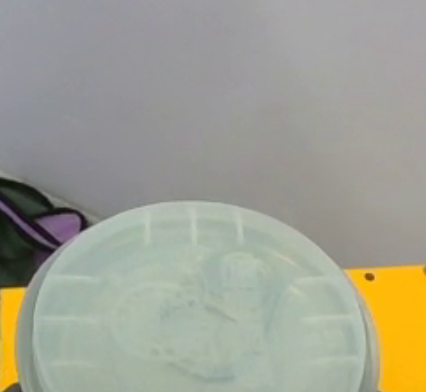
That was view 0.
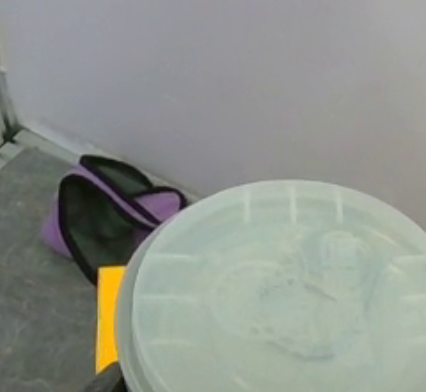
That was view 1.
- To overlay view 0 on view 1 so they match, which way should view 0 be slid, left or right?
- right
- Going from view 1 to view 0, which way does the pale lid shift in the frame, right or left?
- left
